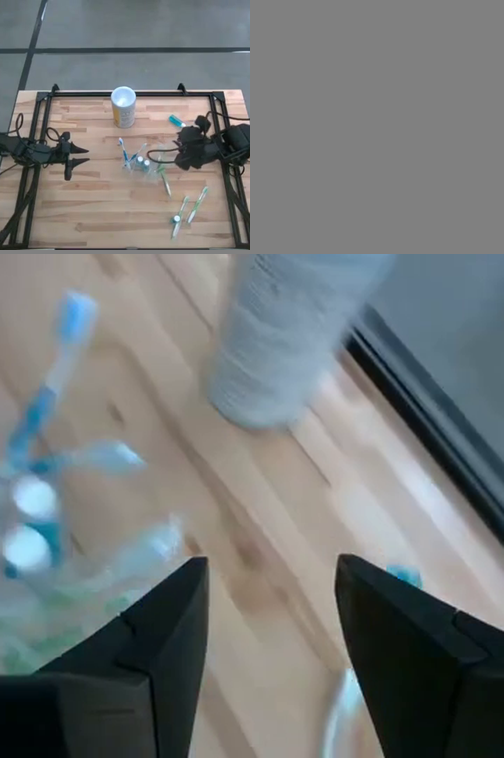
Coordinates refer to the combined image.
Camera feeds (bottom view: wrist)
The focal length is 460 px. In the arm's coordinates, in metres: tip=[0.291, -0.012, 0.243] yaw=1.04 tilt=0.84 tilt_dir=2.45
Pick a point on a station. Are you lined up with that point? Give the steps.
Station: at (24, 555)
Going straight down, the gripper lands at: (192, 682)
Error right in the image ≈ -0.104 m
Error up in the image ≈ 0.055 m
Image right, in the arm's axes = (cos(yaw), sin(yaw)) = (cos(1.04), sin(1.04)) = (0.506, 0.862)
Image up, in the arm's axes = (-sin(yaw), cos(yaw)) = (-0.862, 0.506)
Move = error right × image right + error up × image up = -0.104 × (0.506, 0.862) + 0.055 × (-0.862, 0.506) = (-0.100, -0.062) m
Goal = tip + move = (0.291, -0.012) + (-0.100, -0.062) = (0.191, -0.074) m
Length of the move = √((-0.100)² + (-0.062)²) = 0.118 m
Lined up (within 0.02 m)? 0.118 ≥ 0.02, so no
